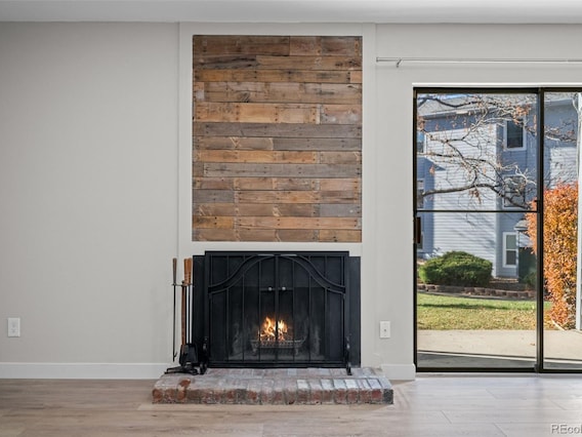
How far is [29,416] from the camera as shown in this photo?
337 cm

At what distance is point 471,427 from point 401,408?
1.51 ft

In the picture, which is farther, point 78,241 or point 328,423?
point 78,241

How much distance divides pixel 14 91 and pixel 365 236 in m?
2.65

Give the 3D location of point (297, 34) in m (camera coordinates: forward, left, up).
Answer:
(4.21, -0.05, 1.28)

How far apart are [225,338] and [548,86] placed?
2876 millimetres

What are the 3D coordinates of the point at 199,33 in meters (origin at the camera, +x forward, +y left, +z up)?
(4.20, 0.64, 1.29)

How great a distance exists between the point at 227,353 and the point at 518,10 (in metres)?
2.98

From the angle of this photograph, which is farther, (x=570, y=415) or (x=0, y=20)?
(x=0, y=20)

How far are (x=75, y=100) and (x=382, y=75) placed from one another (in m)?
2.16

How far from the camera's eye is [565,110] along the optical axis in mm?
4347

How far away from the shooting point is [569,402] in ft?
12.0

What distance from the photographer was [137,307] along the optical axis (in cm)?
422

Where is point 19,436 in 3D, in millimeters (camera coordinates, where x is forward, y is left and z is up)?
(3066, 1375, -1105)

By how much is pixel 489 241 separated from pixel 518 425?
4.72 feet

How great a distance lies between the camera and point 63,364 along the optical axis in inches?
166

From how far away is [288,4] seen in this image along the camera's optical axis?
153 inches

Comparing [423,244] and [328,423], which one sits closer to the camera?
[328,423]

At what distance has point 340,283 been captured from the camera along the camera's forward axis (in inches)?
163

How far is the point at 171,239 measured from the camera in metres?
4.22

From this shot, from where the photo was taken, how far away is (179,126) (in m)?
4.20
